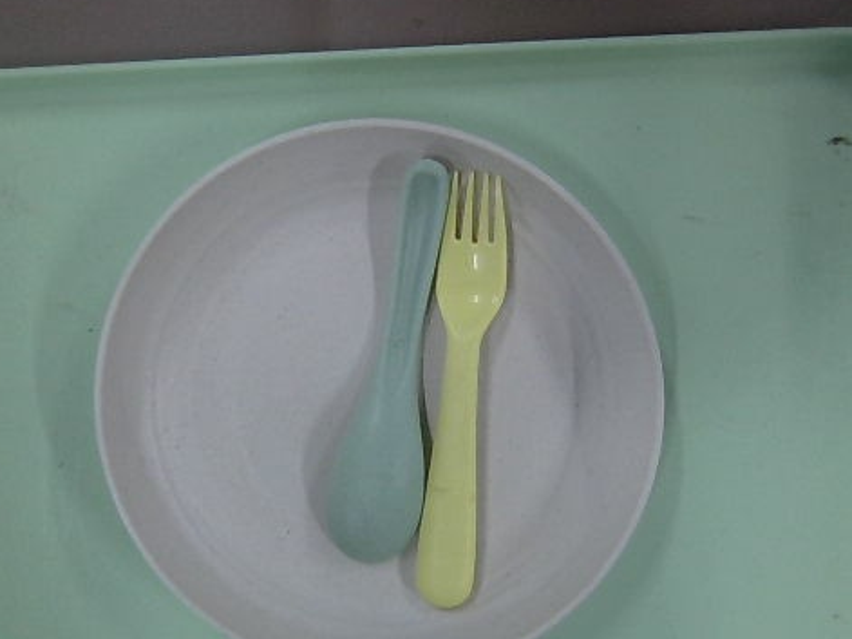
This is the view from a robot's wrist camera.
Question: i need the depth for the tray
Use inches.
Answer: 12.3 inches

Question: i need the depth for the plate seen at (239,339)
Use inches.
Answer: 12.2 inches

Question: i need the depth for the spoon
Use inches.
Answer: 12.2 inches

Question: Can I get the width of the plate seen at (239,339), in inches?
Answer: 7.8 inches

